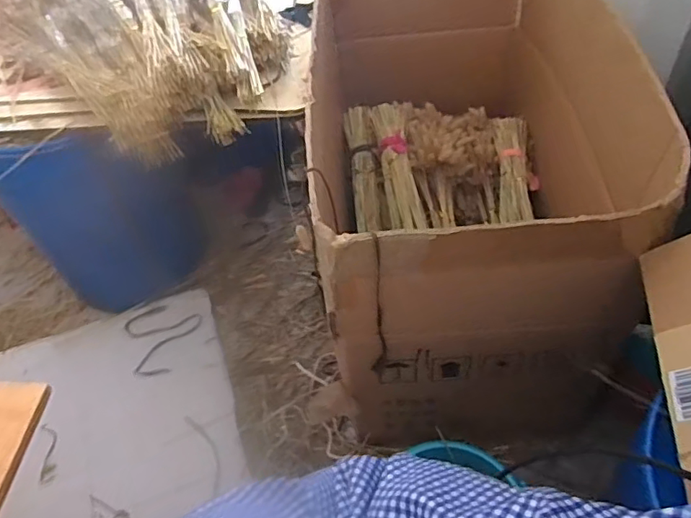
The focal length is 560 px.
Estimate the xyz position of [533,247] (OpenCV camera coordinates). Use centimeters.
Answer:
(20.8, -1.2, 62.3)

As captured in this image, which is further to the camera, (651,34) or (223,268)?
(223,268)

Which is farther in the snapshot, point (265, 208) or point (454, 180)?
point (265, 208)

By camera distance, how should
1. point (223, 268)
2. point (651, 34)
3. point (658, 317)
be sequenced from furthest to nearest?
1. point (223, 268)
2. point (651, 34)
3. point (658, 317)

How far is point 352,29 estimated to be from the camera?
121.0 cm

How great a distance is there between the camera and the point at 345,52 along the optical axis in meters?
1.240

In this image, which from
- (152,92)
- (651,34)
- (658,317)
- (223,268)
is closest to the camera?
(658,317)

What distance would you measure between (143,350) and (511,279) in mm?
874

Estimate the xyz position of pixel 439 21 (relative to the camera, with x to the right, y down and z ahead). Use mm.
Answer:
(200, -504, 1194)

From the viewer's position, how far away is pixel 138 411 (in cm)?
113.9

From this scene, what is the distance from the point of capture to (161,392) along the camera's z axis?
1160mm

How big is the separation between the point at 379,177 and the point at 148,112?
1.643 ft

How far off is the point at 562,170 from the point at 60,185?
1.038m

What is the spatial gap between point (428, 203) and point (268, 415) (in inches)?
20.60

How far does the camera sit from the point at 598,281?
2.174ft

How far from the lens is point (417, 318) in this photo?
0.716m

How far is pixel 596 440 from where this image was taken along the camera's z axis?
93.2 centimetres

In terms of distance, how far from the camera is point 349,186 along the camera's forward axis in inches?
47.87

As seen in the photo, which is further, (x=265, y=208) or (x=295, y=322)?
(x=265, y=208)

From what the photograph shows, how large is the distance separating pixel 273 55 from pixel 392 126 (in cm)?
30.8

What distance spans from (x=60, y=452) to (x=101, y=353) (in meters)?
0.226

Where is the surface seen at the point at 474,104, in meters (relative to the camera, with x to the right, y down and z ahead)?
(0.278, -0.335, 1.217)

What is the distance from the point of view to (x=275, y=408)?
108.2cm
